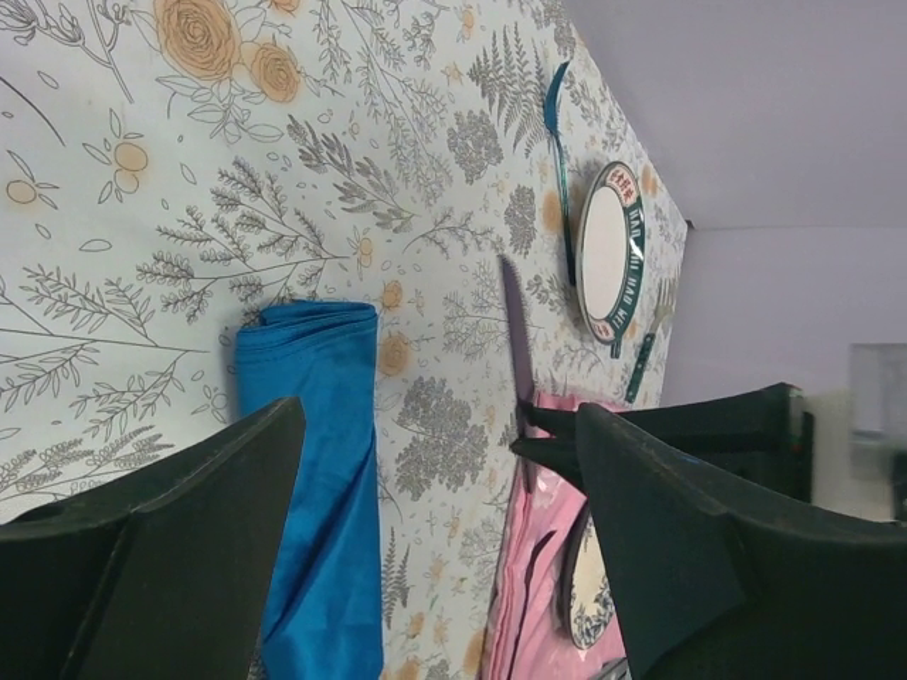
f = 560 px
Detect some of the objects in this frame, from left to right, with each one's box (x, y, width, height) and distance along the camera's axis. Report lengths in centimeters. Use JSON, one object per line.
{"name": "blue cloth napkin", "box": [235, 302, 148, 378], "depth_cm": 30.7}
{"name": "pink cloth napkin", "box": [480, 392, 145, 288], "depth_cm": 62.1}
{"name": "blue spoon", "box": [543, 61, 34, 225], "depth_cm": 49.7}
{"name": "white plate", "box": [575, 162, 70, 196], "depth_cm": 64.1}
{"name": "green fork", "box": [625, 278, 52, 126], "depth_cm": 88.5}

